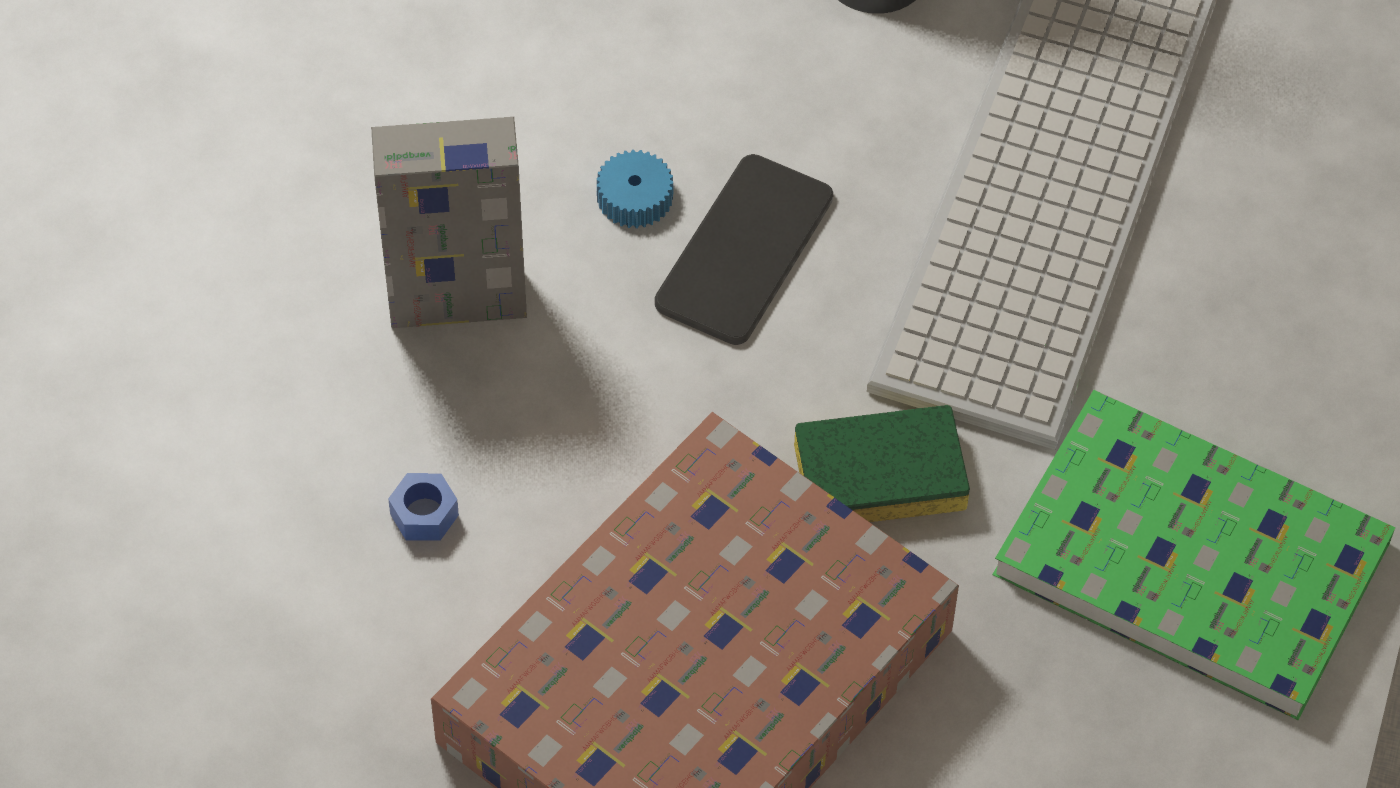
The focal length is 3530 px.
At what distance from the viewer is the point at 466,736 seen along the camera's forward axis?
2.145m

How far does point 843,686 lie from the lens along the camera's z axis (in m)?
2.149

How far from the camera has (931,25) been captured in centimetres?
250.0

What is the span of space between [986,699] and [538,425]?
0.349 meters

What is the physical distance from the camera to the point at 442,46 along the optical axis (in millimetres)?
2485

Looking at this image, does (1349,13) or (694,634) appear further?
(1349,13)

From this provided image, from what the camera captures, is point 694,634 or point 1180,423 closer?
point 694,634

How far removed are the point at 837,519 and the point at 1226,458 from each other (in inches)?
10.51

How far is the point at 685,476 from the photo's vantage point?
222.8cm

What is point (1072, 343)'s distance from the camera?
233.6 cm

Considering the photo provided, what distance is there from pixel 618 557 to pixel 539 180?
0.343 m

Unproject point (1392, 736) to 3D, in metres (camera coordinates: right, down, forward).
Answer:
(0.617, 0.305, 3.145)

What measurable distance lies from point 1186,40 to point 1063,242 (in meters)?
0.200

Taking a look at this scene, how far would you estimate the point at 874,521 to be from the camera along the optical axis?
227.8 cm

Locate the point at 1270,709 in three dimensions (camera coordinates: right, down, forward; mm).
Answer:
(357, 198, 2211)

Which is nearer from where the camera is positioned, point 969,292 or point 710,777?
point 710,777

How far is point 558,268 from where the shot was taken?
2.385 metres
